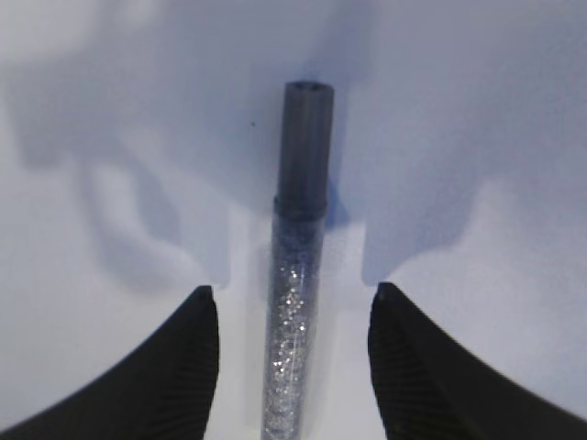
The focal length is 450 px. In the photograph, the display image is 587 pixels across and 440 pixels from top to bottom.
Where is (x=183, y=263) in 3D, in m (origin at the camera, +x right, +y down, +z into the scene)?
(-0.034, 0.019, 0.138)

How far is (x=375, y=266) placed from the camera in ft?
0.443

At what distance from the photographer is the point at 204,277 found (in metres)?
0.140

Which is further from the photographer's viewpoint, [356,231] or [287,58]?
[356,231]

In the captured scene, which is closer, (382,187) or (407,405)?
(407,405)

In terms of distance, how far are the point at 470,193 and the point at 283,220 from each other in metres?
0.051

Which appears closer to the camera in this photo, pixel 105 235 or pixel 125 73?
pixel 125 73

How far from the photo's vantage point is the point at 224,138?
0.120 m

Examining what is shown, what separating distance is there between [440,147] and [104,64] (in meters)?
0.088

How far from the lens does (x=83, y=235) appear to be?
13.5cm

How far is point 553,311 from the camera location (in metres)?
0.139

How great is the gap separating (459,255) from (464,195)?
0.063ft

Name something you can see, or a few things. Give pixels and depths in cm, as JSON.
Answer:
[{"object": "dark cap", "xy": [303, 148], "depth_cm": 10.9}, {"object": "tube", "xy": [295, 348], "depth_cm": 13.7}]

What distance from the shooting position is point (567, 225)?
0.414 feet

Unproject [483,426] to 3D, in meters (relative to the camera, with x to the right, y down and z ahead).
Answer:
(0.025, 0.030, 0.061)

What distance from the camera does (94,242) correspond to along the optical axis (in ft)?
0.447

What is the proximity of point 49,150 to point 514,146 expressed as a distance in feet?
0.406

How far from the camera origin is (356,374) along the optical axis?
15.4 centimetres
